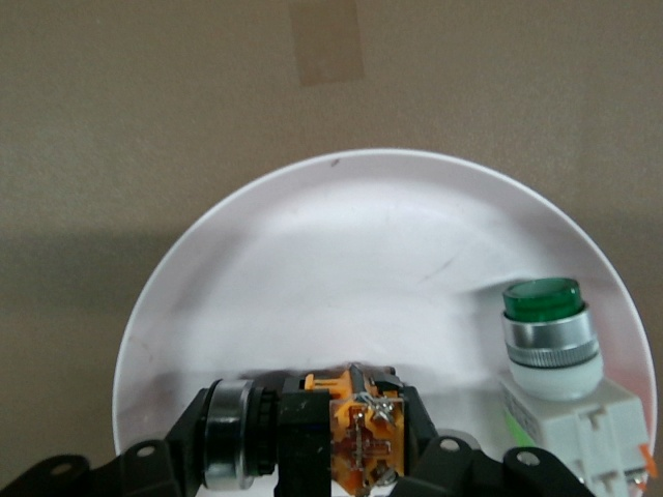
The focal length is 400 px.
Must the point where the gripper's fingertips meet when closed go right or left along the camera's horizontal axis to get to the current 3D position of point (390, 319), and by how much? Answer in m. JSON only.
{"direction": "right", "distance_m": 0.031}

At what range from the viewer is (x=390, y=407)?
0.126m

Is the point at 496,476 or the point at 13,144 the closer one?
the point at 496,476

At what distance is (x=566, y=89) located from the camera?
0.143 metres

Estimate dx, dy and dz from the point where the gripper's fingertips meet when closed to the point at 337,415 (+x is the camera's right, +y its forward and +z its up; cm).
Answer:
(1.1, -3.9, 1.2)

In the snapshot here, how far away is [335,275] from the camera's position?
0.147 m

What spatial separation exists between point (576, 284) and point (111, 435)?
179 millimetres

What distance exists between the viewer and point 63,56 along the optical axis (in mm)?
144

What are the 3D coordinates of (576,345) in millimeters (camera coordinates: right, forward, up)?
(72, 119, -28)

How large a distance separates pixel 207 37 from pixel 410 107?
0.077 meters

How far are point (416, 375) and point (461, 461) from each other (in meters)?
0.047

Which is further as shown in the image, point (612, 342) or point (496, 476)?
point (612, 342)

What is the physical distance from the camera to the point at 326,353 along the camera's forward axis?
0.150 m

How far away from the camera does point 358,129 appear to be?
5.73 inches

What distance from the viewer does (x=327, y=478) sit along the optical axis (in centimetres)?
12.1

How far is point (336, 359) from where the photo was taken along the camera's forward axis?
15.1 cm

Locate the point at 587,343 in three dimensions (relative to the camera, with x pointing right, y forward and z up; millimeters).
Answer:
(76, 120, -27)

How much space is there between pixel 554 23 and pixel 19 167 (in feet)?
0.661

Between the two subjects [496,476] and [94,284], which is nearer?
[496,476]

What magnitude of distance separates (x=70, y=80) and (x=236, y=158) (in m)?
0.066

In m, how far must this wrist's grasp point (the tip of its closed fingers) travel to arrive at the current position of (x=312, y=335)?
0.035

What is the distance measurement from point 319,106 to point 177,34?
0.057 m

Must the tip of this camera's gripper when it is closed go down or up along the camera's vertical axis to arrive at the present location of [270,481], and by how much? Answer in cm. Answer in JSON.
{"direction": "down", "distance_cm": 2.6}

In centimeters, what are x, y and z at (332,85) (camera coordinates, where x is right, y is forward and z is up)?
(-0.1, 14.4, 6.0)

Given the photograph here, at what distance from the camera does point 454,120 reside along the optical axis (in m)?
0.145
